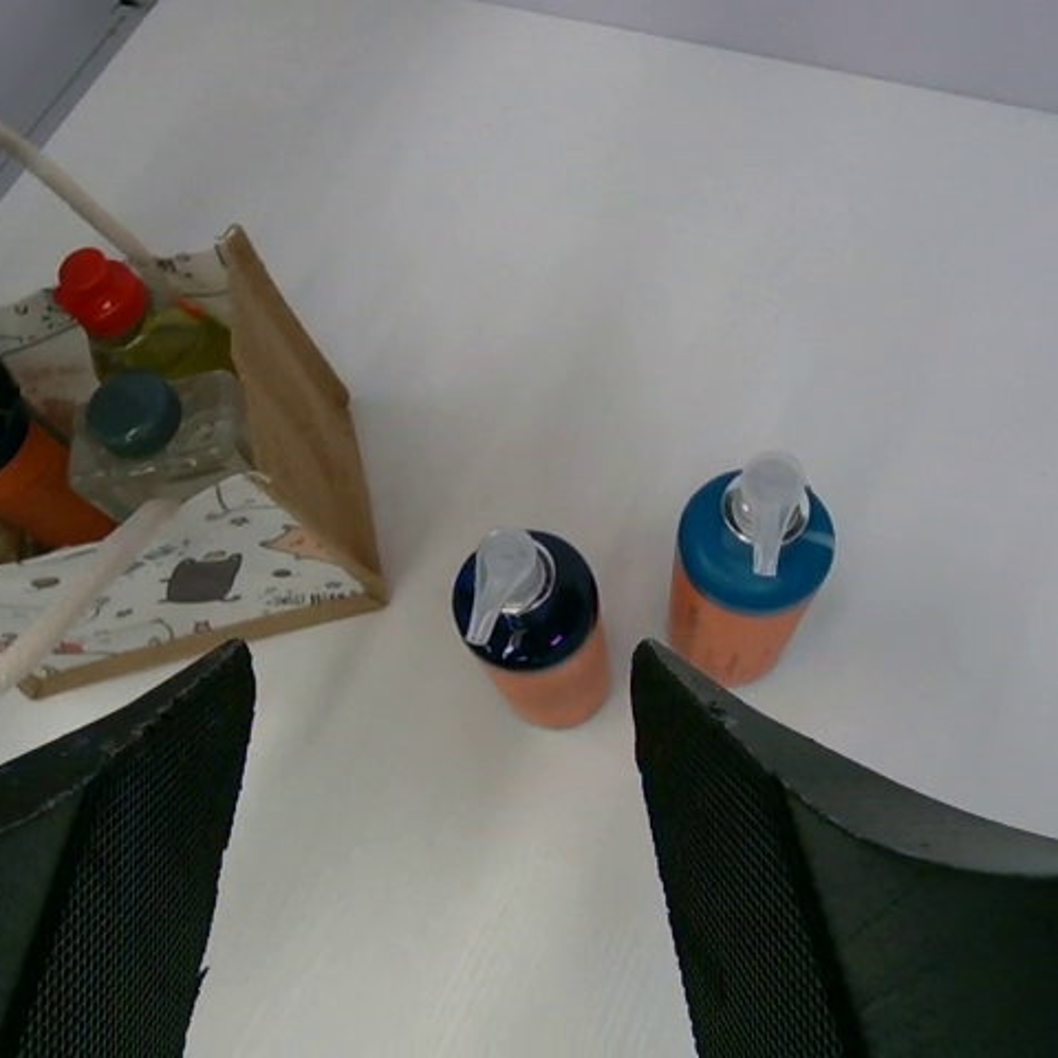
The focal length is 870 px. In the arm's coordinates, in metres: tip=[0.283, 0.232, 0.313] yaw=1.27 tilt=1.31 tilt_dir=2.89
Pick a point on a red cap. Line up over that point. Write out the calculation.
Red cap: pixel (100, 292)
Going straight down, the gripper lands at: (562, 835)
Offset right in the picture ≈ -0.155 m
Offset up in the picture ≈ 0.183 m
Picture right, in the arm's axes = (cos(yaw), sin(yaw)) = (cos(1.27), sin(1.27)) = (0.296, 0.955)
Picture up, in the arm's axes = (-sin(yaw), cos(yaw)) = (-0.955, 0.296)
Move = offset right × picture right + offset up × picture up = -0.155 × (0.296, 0.955) + 0.183 × (-0.955, 0.296) = (-0.221, -0.094) m
New position = tip + move = (0.283, 0.232) + (-0.221, -0.094) = (0.062, 0.138) m
Length of the move = √((-0.221)² + (-0.094)²) = 0.240 m
Lined up before moving (within 0.02 m)? 0.240 ≥ 0.02, so no
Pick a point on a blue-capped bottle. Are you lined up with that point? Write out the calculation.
Blue-capped bottle: pixel (772, 556)
Going straight down, the gripper lands at: (562, 835)
Offset right in the picture ≈ 0.081 m
Offset up in the picture ≈ 0.062 m
Picture right, in the arm's axes = (cos(yaw), sin(yaw)) = (cos(1.27), sin(1.27)) = (0.296, 0.955)
Picture up, in the arm's axes = (-sin(yaw), cos(yaw)) = (-0.955, 0.296)
Move = offset right × picture right + offset up × picture up = 0.081 × (0.296, 0.955) + 0.062 × (-0.955, 0.296) = (-0.035, 0.096) m
New position = tip + move = (0.283, 0.232) + (-0.035, 0.096) = (0.248, 0.328) m
Length of the move = √((-0.035)² + 0.096²) = 0.102 m
Lined up (within 0.02 m)? 0.102 ≥ 0.02, so no
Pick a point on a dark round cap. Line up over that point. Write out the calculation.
Dark round cap: pixel (135, 408)
Going straight down, the gripper lands at: (562, 835)
Offset right in the picture ≈ -0.145 m
Offset up in the picture ≈ 0.141 m
Picture right, in the arm's axes = (cos(yaw), sin(yaw)) = (cos(1.27), sin(1.27)) = (0.296, 0.955)
Picture up, in the arm's axes = (-sin(yaw), cos(yaw)) = (-0.955, 0.296)
Move = offset right × picture right + offset up × picture up = -0.145 × (0.296, 0.955) + 0.141 × (-0.955, 0.296) = (-0.178, -0.097) m
New position = tip + move = (0.283, 0.232) + (-0.178, -0.097) = (0.105, 0.135) m
Length of the move = √((-0.178)² + (-0.097)²) = 0.203 m
Lined up before moving (within 0.02 m)? 0.203 ≥ 0.02, so no
